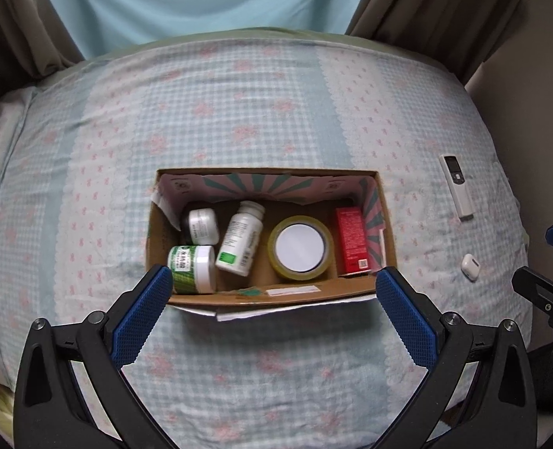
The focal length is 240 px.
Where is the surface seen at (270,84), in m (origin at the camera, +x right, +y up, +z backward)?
(-0.014, 0.308, -0.467)

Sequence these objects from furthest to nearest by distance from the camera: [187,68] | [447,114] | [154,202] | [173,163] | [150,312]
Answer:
1. [447,114]
2. [187,68]
3. [173,163]
4. [154,202]
5. [150,312]

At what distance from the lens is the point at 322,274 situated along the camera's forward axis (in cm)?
36.9

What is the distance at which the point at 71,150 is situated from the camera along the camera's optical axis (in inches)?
14.94

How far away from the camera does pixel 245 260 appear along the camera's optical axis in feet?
1.077

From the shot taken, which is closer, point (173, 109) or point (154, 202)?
point (154, 202)

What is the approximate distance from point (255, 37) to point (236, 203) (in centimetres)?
47.4

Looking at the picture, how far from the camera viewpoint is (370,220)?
1.144 feet

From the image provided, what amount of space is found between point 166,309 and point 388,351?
0.371 meters

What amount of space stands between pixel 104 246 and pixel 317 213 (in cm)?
37.6

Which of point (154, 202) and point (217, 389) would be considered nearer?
point (154, 202)

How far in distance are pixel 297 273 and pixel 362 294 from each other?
9.6 cm

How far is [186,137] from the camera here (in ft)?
1.356

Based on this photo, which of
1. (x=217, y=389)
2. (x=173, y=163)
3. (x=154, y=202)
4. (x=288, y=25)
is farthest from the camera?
(x=288, y=25)

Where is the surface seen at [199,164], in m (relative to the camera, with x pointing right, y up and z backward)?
(-0.136, 0.105, -0.401)

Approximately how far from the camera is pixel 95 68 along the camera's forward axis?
433mm

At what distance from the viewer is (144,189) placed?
37.9 centimetres

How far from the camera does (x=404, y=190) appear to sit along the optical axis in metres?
0.429

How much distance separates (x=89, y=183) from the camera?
0.368 m

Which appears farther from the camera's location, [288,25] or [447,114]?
[288,25]

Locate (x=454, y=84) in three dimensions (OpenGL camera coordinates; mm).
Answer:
(625, 462, -554)

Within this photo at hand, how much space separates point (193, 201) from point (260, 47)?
0.439 meters

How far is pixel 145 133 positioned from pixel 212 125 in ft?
0.465
